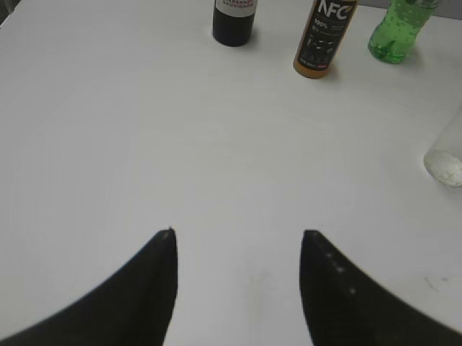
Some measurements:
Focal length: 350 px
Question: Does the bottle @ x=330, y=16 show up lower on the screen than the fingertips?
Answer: no

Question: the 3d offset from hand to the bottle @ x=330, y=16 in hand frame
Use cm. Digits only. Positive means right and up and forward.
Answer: [11.5, 8.8, 37.2]

